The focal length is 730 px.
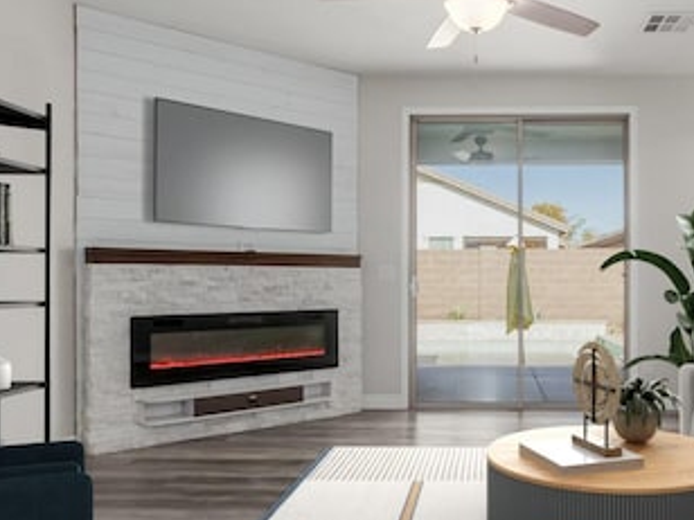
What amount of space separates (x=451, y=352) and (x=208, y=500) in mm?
2774

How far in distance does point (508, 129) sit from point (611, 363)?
140 inches

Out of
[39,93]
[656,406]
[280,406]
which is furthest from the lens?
[280,406]

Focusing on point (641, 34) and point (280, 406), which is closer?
point (641, 34)

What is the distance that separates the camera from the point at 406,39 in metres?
4.95

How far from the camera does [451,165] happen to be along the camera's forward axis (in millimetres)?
5874

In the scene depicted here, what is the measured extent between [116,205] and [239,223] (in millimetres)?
801

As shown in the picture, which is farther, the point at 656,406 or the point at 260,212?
the point at 260,212

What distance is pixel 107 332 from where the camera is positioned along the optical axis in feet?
15.9

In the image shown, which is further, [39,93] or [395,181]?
[395,181]

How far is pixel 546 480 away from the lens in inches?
90.0

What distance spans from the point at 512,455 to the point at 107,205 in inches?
131

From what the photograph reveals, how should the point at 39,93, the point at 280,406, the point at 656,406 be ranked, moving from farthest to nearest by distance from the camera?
1. the point at 280,406
2. the point at 39,93
3. the point at 656,406

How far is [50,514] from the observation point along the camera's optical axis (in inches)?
65.6

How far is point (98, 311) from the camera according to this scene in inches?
190

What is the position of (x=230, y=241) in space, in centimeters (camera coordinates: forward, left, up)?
(544, 78, 12)

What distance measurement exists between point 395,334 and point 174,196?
192 cm

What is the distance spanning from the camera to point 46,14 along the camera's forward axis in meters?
4.57

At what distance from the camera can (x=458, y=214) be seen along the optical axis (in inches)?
231

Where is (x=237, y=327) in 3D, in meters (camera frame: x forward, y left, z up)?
(5.30, 0.72, -0.48)

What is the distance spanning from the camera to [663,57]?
16.3 ft

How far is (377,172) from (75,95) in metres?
2.14

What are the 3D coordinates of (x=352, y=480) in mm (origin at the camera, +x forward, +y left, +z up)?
(3748, -43, -1130)
